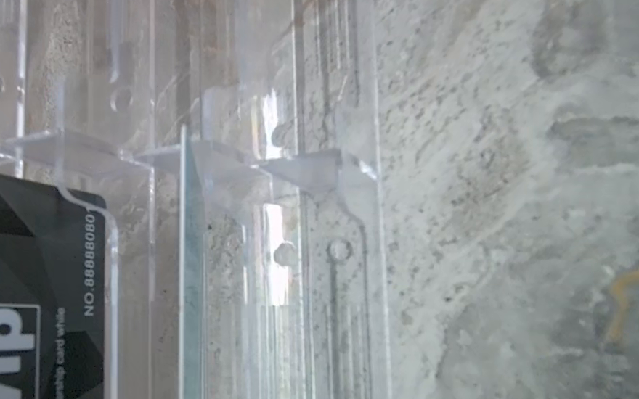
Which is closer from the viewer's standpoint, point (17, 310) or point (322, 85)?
point (17, 310)

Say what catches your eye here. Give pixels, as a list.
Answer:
- clear rack [330,46]
- teal credit card [189,309]

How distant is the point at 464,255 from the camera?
0.480 feet

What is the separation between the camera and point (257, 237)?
0.160 meters

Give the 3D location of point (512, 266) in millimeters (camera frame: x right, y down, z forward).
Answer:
(47, 17, 143)

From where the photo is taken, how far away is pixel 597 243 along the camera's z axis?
5.54 inches

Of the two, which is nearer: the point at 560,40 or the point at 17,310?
the point at 17,310

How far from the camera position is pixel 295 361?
150 mm

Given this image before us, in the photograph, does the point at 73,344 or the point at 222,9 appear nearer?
the point at 73,344

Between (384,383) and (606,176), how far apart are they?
72mm

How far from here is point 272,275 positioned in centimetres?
15.6

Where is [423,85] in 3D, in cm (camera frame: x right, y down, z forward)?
(2.7, -2.9, 15.8)

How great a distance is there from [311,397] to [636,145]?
9.9 centimetres

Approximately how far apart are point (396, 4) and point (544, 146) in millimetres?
57

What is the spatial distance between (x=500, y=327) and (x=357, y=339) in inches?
1.41

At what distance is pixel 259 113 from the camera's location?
16.9 centimetres

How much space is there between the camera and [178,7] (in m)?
0.186

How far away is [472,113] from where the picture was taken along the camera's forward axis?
0.154 m
